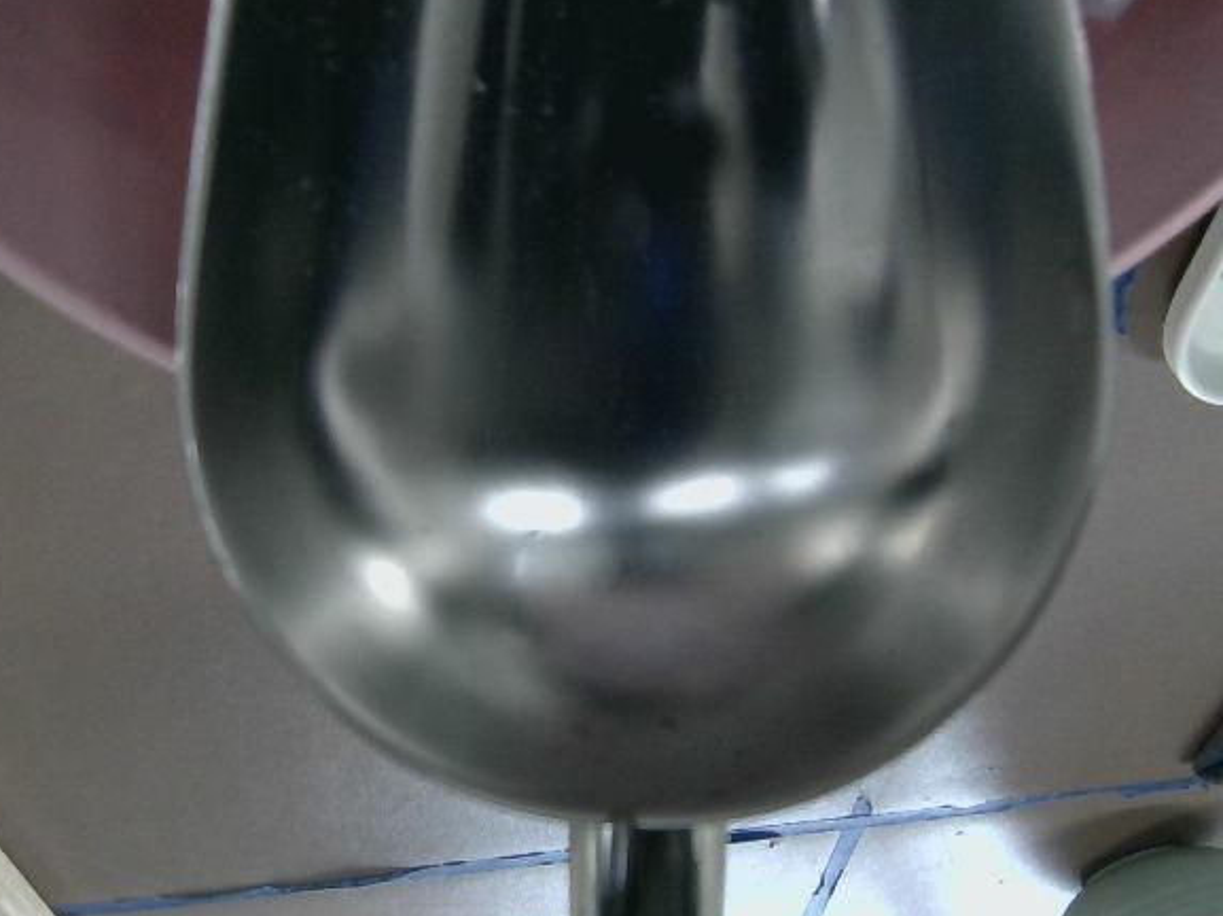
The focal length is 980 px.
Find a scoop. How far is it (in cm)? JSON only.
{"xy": [645, 325], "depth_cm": 9.2}
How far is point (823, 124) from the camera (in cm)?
9.1
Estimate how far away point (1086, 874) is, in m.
0.51
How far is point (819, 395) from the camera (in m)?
0.10
